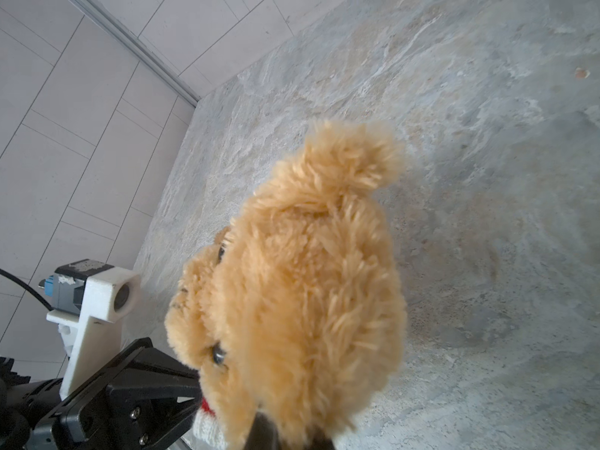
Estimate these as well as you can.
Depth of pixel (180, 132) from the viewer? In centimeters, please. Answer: Roughly 80.2 cm.
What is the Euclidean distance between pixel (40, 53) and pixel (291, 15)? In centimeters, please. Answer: Roughly 57.3 cm.
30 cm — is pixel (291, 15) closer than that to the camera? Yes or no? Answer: No.
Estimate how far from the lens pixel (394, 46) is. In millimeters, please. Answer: Roughly 370 mm.
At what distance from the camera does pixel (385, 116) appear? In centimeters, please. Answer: Roughly 32.8 cm.
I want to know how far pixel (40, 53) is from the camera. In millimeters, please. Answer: Roughly 566 mm.
